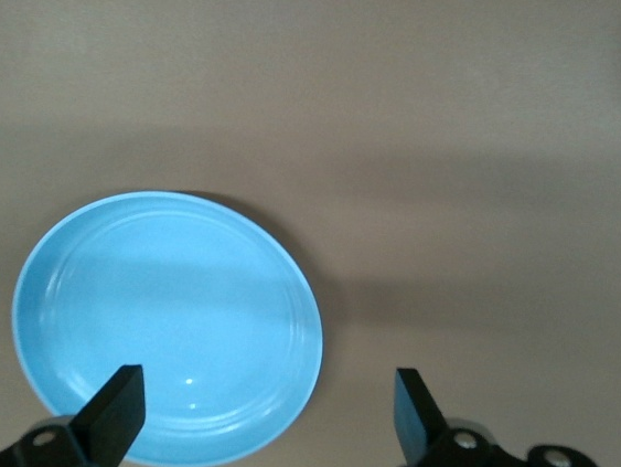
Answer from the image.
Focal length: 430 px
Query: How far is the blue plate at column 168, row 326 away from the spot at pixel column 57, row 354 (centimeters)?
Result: 7.9cm.
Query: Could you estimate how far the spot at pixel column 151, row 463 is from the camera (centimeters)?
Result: 30.2cm.
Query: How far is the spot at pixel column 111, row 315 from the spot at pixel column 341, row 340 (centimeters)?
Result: 16.0cm.
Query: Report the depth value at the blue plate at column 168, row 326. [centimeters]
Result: 29.3cm.
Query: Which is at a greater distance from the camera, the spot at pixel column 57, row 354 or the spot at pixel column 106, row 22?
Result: The spot at pixel column 57, row 354.
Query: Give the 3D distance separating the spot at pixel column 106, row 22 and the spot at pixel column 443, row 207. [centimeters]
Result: 23.4cm.
